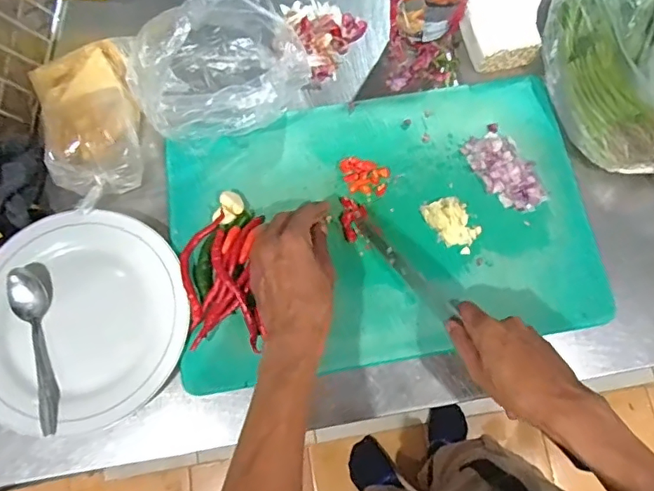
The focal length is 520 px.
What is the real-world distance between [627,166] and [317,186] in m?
0.332

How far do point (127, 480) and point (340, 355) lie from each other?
1.000m

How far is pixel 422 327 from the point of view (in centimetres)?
52.0

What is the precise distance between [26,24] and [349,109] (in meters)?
0.394

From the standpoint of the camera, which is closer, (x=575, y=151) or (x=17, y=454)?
(x=17, y=454)

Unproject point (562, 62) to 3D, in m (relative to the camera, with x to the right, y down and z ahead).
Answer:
(0.266, -0.206, 0.568)

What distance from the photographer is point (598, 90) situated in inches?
21.33

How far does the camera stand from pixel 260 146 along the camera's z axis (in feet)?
1.924

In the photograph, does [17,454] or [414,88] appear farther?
[414,88]

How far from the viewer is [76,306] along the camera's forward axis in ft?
1.805

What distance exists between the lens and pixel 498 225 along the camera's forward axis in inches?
21.45

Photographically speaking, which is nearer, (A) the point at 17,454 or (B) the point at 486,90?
(A) the point at 17,454

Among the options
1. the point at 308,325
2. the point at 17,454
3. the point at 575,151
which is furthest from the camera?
the point at 575,151

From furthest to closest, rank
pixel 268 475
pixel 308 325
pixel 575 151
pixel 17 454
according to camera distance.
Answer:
pixel 575 151
pixel 17 454
pixel 308 325
pixel 268 475

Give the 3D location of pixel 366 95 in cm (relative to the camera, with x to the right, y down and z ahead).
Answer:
(4.9, -18.1, 62.2)

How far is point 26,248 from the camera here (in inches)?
21.96

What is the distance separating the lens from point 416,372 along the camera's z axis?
0.523 m

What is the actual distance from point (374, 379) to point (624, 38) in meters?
0.445

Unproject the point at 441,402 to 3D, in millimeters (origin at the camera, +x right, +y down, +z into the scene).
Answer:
(115, 157, 510)

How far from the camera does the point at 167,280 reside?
0.547m

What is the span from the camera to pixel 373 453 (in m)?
1.277

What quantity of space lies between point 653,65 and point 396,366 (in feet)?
1.379

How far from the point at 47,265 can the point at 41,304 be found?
0.045 metres
